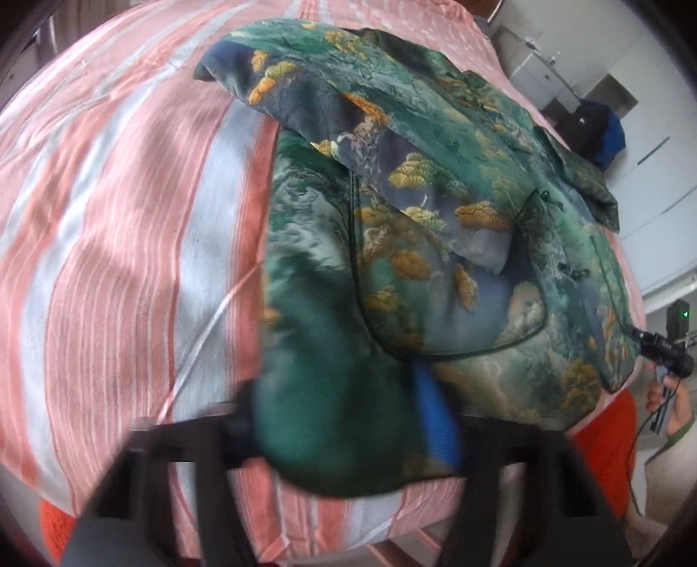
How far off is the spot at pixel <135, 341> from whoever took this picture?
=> Roughly 7.2 cm from the viewpoint.
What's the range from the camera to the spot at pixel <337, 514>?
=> I'd estimate 7.5 cm.
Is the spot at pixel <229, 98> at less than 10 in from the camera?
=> yes
